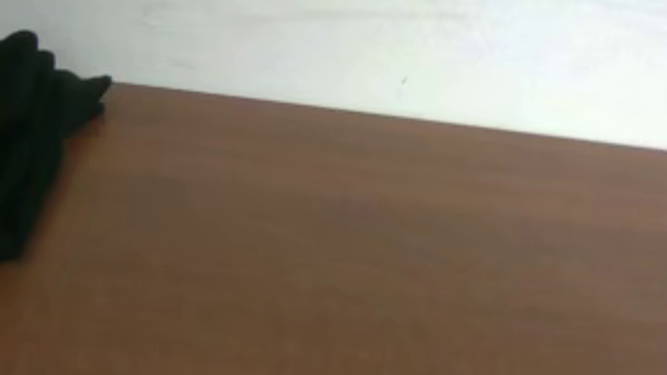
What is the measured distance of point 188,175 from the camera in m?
0.498

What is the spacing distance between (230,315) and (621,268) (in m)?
0.270

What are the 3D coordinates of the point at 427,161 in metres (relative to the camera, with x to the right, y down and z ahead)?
(0.071, -0.020, 0.589)

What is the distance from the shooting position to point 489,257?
482 mm

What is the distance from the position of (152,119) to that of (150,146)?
45mm

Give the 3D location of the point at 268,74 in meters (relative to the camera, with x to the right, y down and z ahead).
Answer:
(-0.058, -0.097, 0.624)

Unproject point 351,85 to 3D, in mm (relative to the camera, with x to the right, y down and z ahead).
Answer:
(13, -88, 636)

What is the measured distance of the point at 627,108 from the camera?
0.672m

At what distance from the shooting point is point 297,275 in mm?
426

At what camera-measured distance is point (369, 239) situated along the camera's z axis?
472 mm

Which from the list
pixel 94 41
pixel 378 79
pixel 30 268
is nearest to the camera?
pixel 30 268

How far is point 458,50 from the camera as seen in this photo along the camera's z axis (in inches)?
24.74

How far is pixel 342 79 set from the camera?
2.076ft

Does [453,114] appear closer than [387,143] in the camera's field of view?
No

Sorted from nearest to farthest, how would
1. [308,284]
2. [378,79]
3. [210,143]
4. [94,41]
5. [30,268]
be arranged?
[30,268] < [308,284] < [210,143] < [94,41] < [378,79]

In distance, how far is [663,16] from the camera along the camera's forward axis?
63.1 cm

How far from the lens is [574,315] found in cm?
44.6

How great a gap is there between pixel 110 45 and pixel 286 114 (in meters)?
0.161

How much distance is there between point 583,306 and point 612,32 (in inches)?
11.01

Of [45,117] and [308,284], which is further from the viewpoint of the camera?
[45,117]

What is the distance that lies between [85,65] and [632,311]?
1.487ft

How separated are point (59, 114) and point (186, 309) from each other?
0.203 meters

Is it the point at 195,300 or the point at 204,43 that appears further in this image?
the point at 204,43
